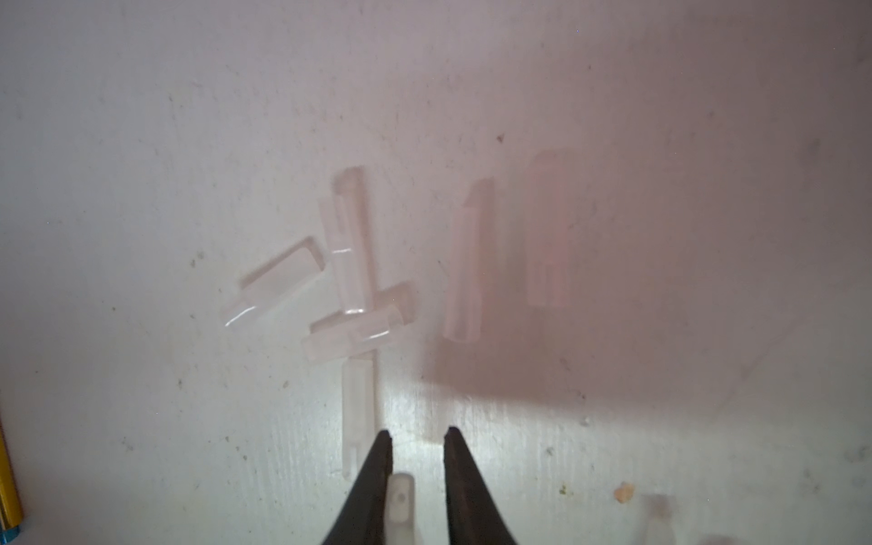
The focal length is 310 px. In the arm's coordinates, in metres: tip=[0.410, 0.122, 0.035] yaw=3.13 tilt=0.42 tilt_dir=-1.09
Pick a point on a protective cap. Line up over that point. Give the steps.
Protective cap: pixel (401, 500)
Where the gripper would land: (436, 405)
Error right in the image ~ 0.000 m
Error up in the image ~ 0.005 m (measured in the arm's xy plane; from this camera angle, the point appears below the landing spot)
Image right, in the arm's axes = (cos(yaw), sin(yaw)) = (cos(3.13), sin(3.13)) = (-1.000, 0.012)
Image up, in the arm's axes = (-sin(yaw), cos(yaw)) = (-0.012, -1.000)
Move = error right * image right + error up * image up = 0.000 * (-1.000, 0.012) + 0.005 * (-0.012, -1.000) = (0.000, -0.005) m
Target = tip + move = (0.410, 0.122) + (0.000, -0.005) = (0.410, 0.117) m
Distance to move = sqrt(0.000**2 + (-0.005)**2) = 0.005 m
Lined up before moving (within 0.02 m)? 0.005 < 0.02, so yes
